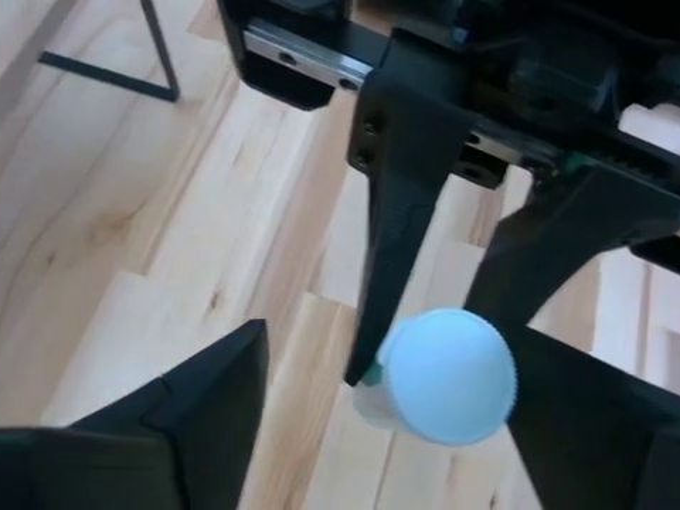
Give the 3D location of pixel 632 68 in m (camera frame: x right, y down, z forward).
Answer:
(0.073, -0.046, 0.114)

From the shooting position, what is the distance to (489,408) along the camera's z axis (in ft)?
0.27

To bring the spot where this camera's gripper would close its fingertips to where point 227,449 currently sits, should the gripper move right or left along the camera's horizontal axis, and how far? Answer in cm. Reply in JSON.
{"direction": "left", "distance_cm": 2.8}

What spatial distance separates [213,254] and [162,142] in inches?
4.07

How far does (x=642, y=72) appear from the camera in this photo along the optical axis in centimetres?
11.5

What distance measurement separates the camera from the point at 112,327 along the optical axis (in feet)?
1.01

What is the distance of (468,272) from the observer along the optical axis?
1.170 feet

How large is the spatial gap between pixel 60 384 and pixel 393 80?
293 millimetres

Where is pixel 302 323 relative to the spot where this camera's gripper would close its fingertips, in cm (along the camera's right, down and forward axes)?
(-3.6, 2.9, 21.7)

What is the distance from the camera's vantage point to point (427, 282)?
1.146 ft

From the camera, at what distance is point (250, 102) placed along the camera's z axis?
0.38 m

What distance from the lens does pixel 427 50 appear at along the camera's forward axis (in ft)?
0.39

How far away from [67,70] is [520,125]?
0.39 metres

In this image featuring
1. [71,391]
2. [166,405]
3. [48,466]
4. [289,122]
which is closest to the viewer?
[48,466]

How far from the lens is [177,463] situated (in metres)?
0.06

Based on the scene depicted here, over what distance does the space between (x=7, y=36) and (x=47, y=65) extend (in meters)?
0.19

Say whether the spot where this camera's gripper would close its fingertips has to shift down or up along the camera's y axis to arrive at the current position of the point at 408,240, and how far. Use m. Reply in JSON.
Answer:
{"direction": "up", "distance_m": 0.024}

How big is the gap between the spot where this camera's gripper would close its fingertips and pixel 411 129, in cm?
5.3

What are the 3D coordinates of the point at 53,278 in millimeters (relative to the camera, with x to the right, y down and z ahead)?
(-200, 16, 314)

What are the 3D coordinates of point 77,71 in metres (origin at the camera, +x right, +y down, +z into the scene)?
(-0.216, -0.151, 0.372)

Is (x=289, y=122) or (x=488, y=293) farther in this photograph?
(x=289, y=122)

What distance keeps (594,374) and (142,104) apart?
0.38m

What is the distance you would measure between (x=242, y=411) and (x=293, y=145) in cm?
31.3

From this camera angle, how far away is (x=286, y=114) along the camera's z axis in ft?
1.26

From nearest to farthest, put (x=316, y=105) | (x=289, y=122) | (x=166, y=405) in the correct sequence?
(x=166, y=405) < (x=316, y=105) < (x=289, y=122)

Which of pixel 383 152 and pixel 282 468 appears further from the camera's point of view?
pixel 282 468

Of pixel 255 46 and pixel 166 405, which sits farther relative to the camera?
pixel 255 46
